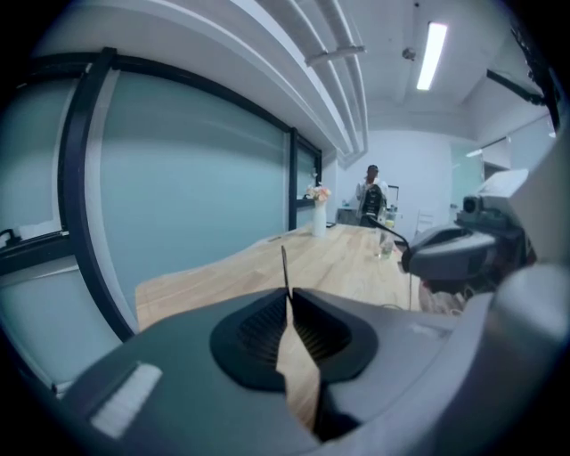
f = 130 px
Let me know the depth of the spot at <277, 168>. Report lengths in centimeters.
It's 137.8 centimeters away.
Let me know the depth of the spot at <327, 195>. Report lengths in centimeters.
It's 81.5 centimeters away.
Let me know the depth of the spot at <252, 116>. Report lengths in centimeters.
It's 97.2 centimeters away.
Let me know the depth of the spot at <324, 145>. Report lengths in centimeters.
It's 191.5 centimeters away.
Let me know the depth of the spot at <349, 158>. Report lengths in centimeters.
It's 285.1 centimeters away.
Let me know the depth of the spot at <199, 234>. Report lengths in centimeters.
It's 78.9 centimeters away.
